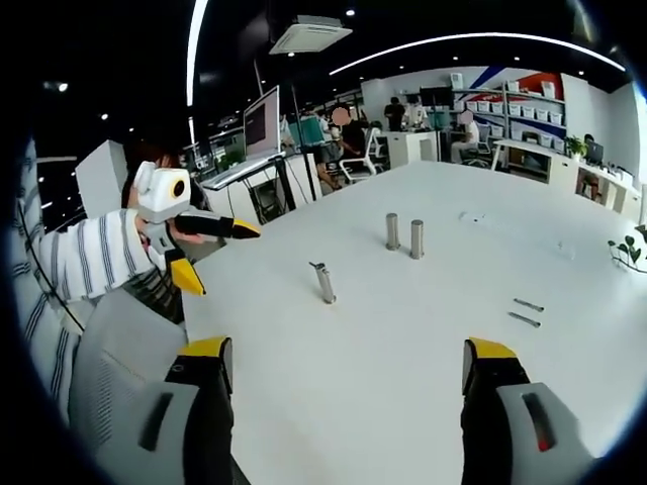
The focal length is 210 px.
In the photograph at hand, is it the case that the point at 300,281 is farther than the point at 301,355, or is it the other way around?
the point at 300,281

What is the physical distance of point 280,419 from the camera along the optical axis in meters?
0.16

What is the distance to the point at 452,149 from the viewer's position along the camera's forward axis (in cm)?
357.4

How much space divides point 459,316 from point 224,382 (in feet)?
0.84

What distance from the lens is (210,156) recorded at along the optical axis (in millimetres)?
4122

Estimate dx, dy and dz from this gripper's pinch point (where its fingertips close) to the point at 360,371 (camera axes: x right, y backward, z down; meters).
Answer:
(0.021, -0.075, 0.069)

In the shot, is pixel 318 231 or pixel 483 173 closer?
pixel 318 231

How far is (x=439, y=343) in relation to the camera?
20.6 cm

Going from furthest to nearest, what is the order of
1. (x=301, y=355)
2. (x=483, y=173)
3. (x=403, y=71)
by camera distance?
(x=403, y=71) > (x=483, y=173) > (x=301, y=355)

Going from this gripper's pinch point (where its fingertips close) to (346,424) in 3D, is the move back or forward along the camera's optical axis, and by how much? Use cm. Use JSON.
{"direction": "forward", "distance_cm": 2.5}

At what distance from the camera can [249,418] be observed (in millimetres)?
161

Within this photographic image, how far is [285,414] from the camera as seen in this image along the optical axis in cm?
16.6

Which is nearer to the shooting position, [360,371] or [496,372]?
[496,372]

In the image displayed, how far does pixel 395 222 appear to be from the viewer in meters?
0.36

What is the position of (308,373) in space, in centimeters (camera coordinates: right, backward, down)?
(-3.1, -20.9, 13.9)

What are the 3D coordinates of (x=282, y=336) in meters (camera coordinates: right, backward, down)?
(-0.071, -0.260, 0.117)

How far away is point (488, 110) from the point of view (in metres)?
3.03

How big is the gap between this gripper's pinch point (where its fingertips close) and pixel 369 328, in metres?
0.13

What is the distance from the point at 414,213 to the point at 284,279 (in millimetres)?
334

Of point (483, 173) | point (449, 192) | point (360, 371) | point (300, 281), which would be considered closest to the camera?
point (360, 371)

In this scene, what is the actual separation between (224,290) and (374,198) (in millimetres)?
472

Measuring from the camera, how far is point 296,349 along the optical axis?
0.786 ft

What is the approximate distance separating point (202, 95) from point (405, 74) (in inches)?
196.80

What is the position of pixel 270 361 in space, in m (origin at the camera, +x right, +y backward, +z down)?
(-0.081, -0.228, 0.138)

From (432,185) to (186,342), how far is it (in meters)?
0.78

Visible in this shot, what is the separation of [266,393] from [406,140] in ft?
11.76

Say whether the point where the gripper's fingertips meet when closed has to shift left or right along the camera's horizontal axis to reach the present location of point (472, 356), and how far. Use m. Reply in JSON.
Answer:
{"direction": "right", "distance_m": 0.064}
